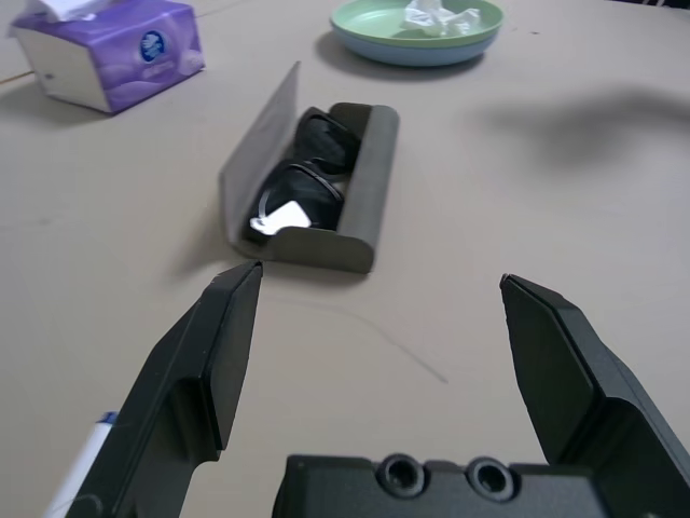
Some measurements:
- Please report the distance between the lens and the surface at (537, 455).
- 7.0 inches.
- Which of these is closer to the viewer: the surface at (514, 437) or the surface at (442, 286)?
- The surface at (514, 437).
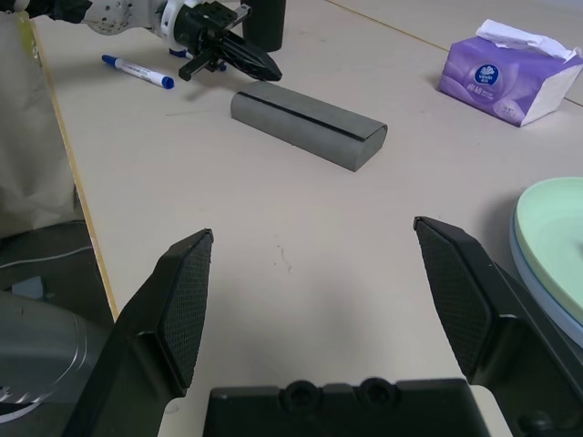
- Please report the distance between the lens and the surface at (414, 339).
- 8.4 inches.
- Which of these is closer to the viewer: the surface at (185, 140) or the surface at (406, 62)?
- The surface at (185, 140).
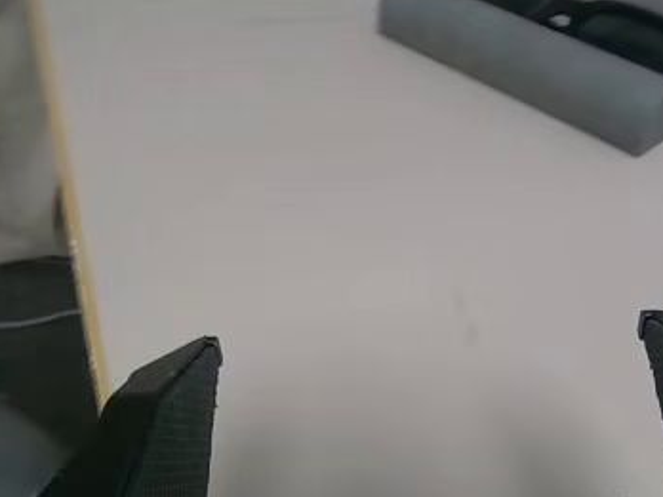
- Please report the distance between the lens and the surface at (391, 309).
- 9.5 inches.
- Which of these is closer to the viewer: the surface at (393, 202) or the surface at (517, 31)?
- The surface at (393, 202).
